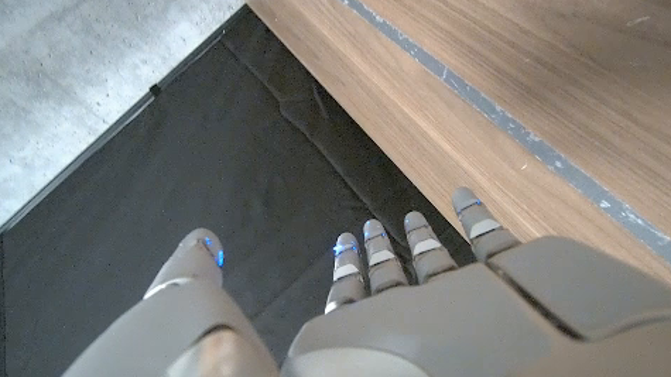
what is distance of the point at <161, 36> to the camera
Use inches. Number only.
35.0
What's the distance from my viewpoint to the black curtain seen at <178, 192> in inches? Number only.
26.5
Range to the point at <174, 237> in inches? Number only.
24.3
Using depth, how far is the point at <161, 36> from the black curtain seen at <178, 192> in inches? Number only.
18.2
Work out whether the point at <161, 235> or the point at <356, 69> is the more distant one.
point at <161, 235>
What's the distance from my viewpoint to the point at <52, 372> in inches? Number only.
22.5
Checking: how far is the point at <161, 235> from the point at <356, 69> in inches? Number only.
18.9
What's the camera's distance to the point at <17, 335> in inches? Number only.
25.4
